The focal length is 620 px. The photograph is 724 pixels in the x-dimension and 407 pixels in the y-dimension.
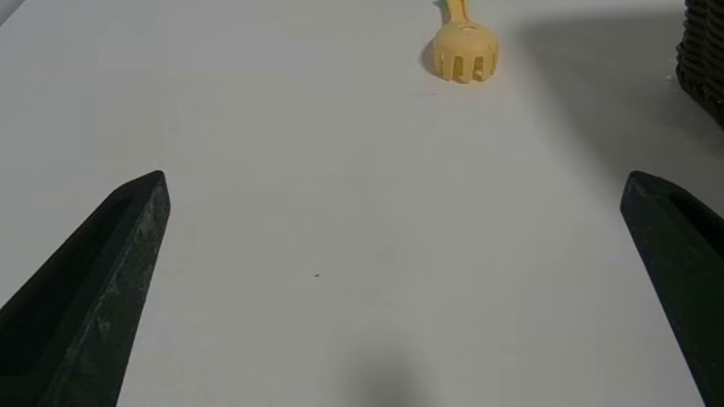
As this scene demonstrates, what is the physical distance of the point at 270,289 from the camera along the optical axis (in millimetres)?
255

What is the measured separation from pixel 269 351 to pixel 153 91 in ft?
0.632

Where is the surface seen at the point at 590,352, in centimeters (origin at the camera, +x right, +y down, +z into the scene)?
(8.4, 5.5, 23.3)

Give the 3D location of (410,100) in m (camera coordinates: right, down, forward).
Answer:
(0.027, -0.057, 0.346)

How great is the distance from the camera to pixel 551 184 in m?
0.296

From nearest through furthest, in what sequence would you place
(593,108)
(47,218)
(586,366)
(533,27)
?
(586,366) < (47,218) < (593,108) < (533,27)

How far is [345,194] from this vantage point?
0.293m

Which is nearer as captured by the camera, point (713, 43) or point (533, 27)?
point (713, 43)

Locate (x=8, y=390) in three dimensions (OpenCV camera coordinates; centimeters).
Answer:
(-4.0, 2.1, 6.9)

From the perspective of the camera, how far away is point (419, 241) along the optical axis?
272mm

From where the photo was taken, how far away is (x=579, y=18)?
1.352 ft

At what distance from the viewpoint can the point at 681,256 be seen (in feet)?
0.337

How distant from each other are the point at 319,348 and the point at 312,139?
124 millimetres

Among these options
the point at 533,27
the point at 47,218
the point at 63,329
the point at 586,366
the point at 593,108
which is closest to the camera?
the point at 63,329

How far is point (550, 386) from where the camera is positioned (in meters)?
0.224

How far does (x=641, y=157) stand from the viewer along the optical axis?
1.016ft

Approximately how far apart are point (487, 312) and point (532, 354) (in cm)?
2.3

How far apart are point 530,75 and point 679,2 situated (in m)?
0.152

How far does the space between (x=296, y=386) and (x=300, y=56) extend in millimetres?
222

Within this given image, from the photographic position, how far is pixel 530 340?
0.776 feet

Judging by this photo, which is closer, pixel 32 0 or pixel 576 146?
pixel 576 146

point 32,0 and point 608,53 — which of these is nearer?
point 608,53

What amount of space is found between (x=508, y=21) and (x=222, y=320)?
0.278 m
